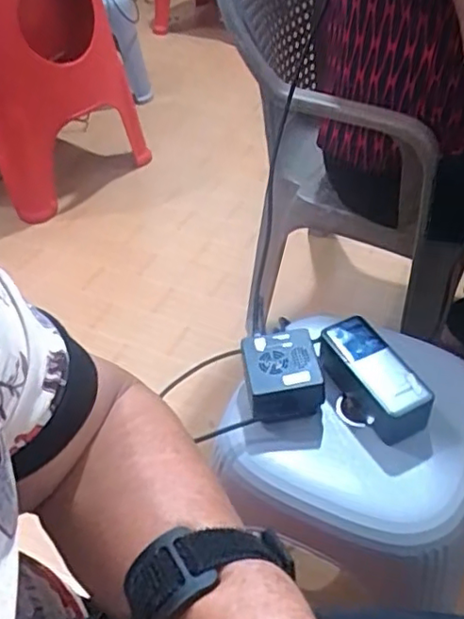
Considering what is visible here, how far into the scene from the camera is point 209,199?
148.0 cm

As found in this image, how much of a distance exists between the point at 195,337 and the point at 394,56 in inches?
23.17

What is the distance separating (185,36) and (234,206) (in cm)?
97.8

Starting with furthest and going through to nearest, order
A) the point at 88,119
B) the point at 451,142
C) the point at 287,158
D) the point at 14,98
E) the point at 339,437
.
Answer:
1. the point at 88,119
2. the point at 14,98
3. the point at 287,158
4. the point at 451,142
5. the point at 339,437

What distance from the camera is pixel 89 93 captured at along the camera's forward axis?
53.64 inches

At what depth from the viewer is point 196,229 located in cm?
136.9

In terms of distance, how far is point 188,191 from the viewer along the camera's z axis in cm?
156.5

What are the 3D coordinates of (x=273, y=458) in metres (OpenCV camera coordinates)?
(0.041, 0.146, 0.612)

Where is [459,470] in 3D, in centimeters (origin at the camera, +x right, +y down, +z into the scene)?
(21.3, 15.0, 57.9)

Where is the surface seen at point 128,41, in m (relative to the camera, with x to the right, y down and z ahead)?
(-0.259, -0.673, 1.508)

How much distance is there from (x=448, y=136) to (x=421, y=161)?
0.04 metres

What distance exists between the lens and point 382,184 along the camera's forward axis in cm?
79.3

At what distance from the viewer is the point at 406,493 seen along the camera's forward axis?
1.863ft

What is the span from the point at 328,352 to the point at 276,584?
0.45 m

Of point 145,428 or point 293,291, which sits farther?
point 293,291

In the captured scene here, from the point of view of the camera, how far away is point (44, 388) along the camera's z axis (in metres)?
0.26

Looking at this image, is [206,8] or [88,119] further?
[206,8]

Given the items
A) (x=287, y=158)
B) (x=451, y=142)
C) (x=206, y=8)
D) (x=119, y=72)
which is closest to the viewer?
(x=451, y=142)

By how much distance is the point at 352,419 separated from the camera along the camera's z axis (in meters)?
0.63

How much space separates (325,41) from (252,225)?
57.3 centimetres

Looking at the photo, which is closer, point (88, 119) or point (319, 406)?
point (319, 406)

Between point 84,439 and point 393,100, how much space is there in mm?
716

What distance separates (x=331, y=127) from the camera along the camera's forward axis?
0.76 meters
